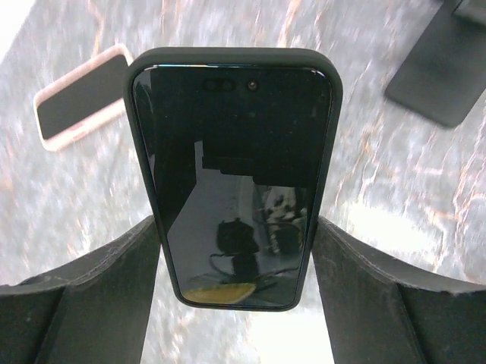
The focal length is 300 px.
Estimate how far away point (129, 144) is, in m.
0.353
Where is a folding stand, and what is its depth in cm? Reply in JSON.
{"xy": [439, 83], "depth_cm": 26.1}
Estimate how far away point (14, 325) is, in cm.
5.2
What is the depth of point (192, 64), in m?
0.094
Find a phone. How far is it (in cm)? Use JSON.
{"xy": [233, 125], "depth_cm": 10.6}
